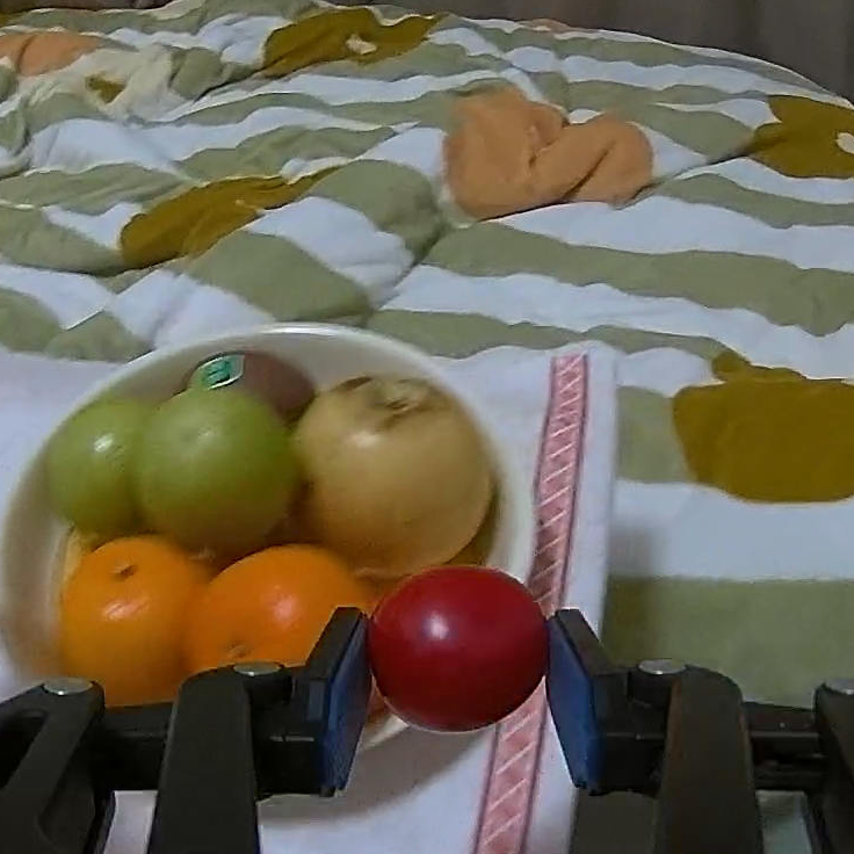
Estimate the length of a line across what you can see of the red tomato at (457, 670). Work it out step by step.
Physical size ≈ 2.8 cm
Endpoints: (457, 566), (457, 731)
Size in pixels = 731 − 566 = 165 px
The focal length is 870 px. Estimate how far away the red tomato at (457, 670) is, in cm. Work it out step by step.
Depth = focal length × physical size / size in pixels = 870 × 2.8 / 165 = 14.8 cm
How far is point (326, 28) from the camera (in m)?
1.128
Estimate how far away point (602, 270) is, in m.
0.763
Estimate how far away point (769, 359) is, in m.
0.664
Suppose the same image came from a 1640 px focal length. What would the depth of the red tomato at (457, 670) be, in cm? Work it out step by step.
Depth = focal length × physical size / size in pixels = 1640 × 2.8 / 165 = 27.8 cm
